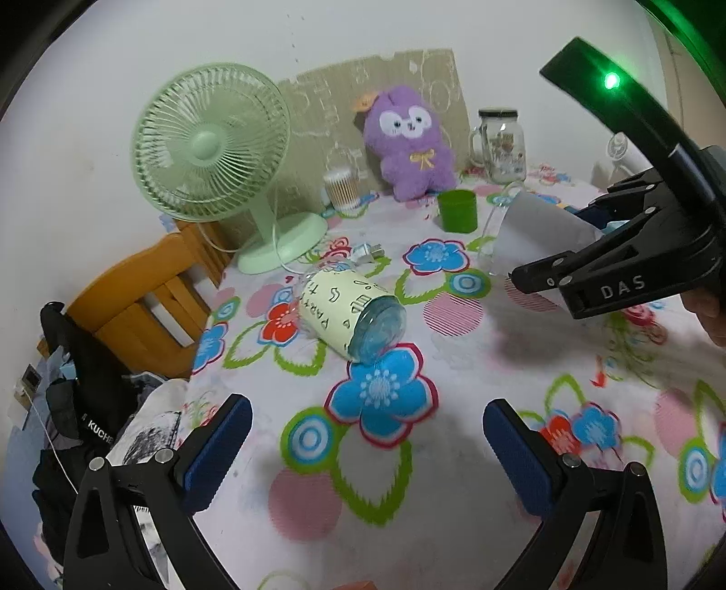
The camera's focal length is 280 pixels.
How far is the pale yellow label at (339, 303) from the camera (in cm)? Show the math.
Actual size: about 5.9 cm
Edges: (320, 338), (357, 272)
Size in pixels = sqrt((357 - 320)^2 + (338 - 272)^2) = 76 px
Depth = focal length * actual size / size in pixels = 280 * 5.9 / 76 = 21.7 cm
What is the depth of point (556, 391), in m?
0.16
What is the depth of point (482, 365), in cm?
19.8
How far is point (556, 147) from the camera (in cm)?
49.7
